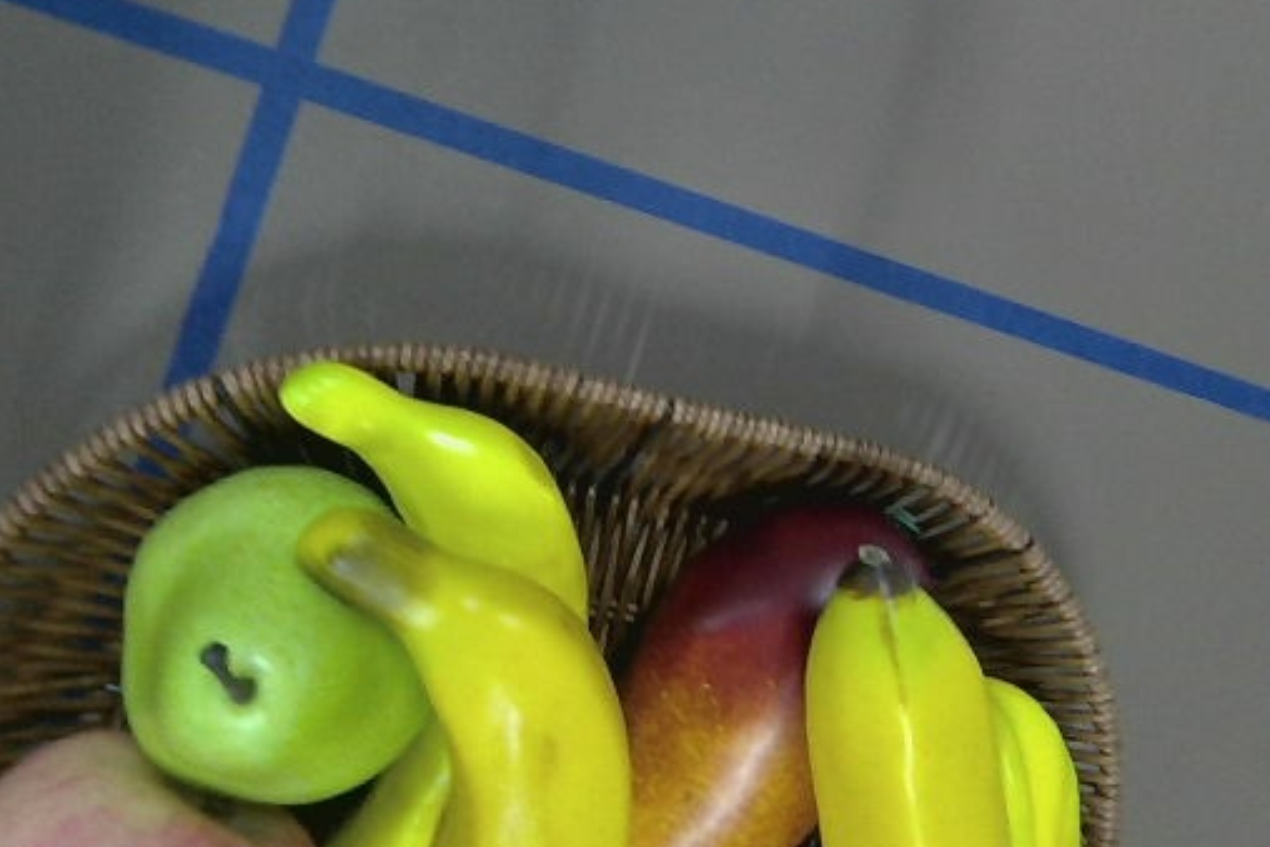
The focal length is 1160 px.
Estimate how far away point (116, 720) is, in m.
0.29
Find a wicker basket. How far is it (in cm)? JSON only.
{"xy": [3, 667], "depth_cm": 26.8}
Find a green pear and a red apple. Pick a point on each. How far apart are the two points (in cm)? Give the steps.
Green pear: pixel (266, 692), depth ≈ 22.0 cm
Red apple: pixel (83, 835), depth ≈ 23.2 cm
Gap in the image plane ≈ 5.2 cm
Depth gap = 23.2 - 22.0 = 1.2 cm
Distance = √(gap in the image plane² + depth gap²) = √(5.2² + 1.2²) = 5.3 cm
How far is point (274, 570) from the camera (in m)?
0.23
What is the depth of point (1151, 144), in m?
0.35
